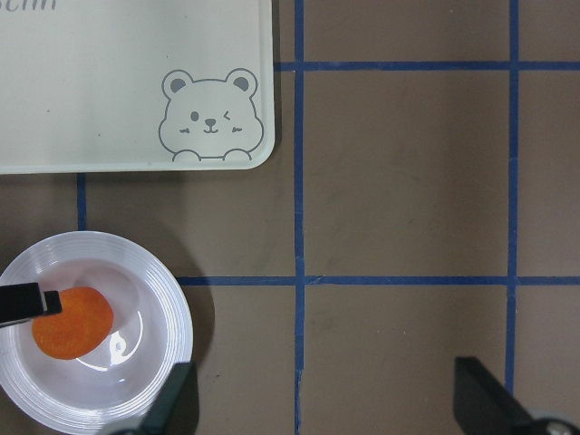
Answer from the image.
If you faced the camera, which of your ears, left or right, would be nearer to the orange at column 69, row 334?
Right
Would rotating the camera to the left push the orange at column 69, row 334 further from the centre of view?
No
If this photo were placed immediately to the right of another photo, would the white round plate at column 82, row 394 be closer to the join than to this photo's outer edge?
Yes
